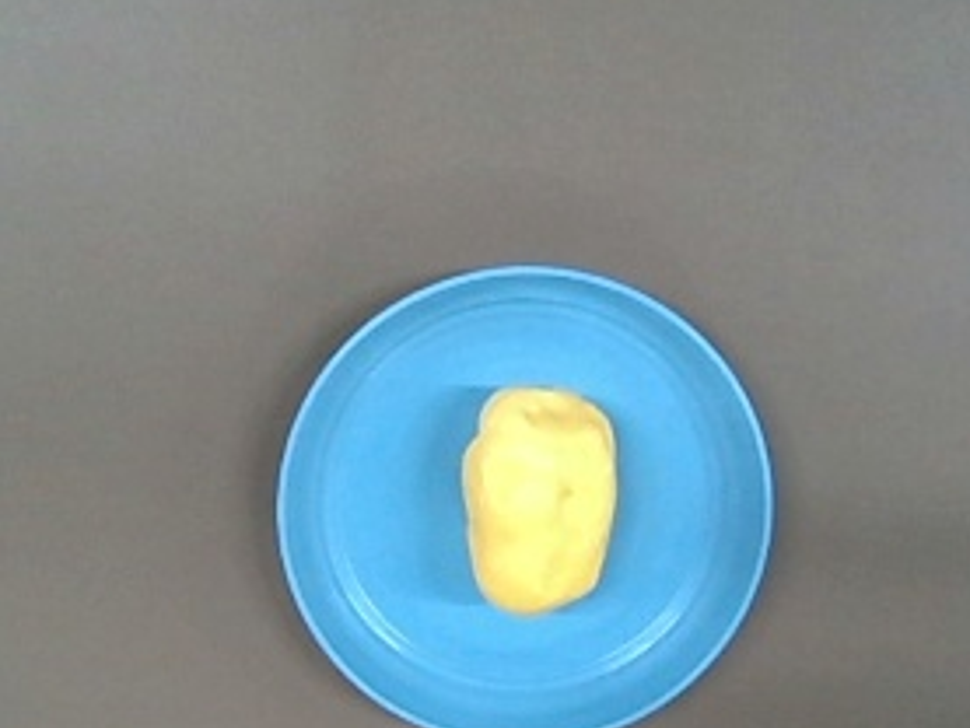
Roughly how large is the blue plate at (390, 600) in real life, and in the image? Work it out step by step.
Real span ≈ 19.9 cm
Edges: (351, 679), (697, 333)
Span in pixels = √((697 - 351)² + (679 - 333)²) = 489 px
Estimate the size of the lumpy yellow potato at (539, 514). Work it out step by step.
Real span ≈ 8.4 cm
Edges: (539, 390), (539, 610)
Span in pixels = 610 - 390 = 220 px
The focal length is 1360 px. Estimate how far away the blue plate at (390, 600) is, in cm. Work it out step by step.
Depth = focal length · real span / span in pixels = 1360 · 19.9 / 489 = 55.3 cm
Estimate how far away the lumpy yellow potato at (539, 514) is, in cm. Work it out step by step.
Depth = focal length · real span / span in pixels = 1360 · 8.4 / 220 = 51.9 cm
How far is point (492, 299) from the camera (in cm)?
53.7
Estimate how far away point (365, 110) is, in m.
0.53
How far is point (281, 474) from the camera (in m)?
0.54
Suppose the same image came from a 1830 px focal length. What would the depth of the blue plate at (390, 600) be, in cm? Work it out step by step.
Depth = focal length · real span / span in pixels = 1830 · 19.9 / 489 = 74.5 cm
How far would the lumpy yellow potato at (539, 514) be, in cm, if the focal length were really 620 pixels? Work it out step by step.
Depth = focal length · real span / span in pixels = 620 · 8.4 / 220 = 23.7 cm
